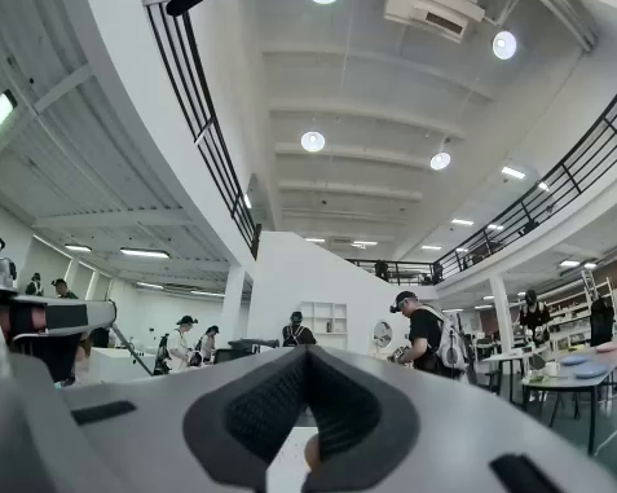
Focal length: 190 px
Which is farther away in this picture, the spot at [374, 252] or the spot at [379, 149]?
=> The spot at [374, 252]
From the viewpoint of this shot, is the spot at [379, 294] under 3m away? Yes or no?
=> No
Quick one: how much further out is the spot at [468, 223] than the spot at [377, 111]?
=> About 2.62m
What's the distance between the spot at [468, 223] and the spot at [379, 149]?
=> About 5.35m
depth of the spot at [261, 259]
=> About 4.89m
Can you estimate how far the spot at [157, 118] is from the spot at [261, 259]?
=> About 3.96m
